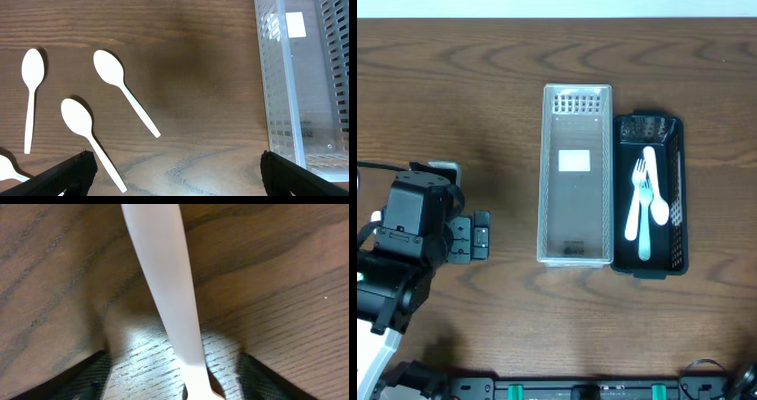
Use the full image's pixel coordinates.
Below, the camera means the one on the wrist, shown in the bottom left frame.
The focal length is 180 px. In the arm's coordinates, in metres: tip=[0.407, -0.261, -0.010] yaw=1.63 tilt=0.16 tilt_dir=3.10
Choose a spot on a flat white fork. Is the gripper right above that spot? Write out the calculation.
Flat white fork: at (163, 286)
Where the gripper would land: (172, 363)
Gap right in the image ≈ -0.004 m
Gap up in the image ≈ 0.044 m
Image right, in the arm's axes = (cos(yaw), sin(yaw)) = (cos(1.63), sin(1.63)) = (-0.059, 0.998)
Image up, in the arm's axes = (-sin(yaw), cos(yaw)) = (-0.998, -0.059)
Move = gap right × image right + gap up × image up = -0.004 × (-0.059, 0.998) + 0.044 × (-0.998, -0.059) = (-0.044, -0.007) m
New position = tip + move = (0.407, -0.261) + (-0.044, -0.007) = (0.363, -0.268) m
Distance to move = √((-0.044)² + (-0.007)²) = 0.045 m
Lined up (within 0.02 m)? 0.045 ≥ 0.02, so no
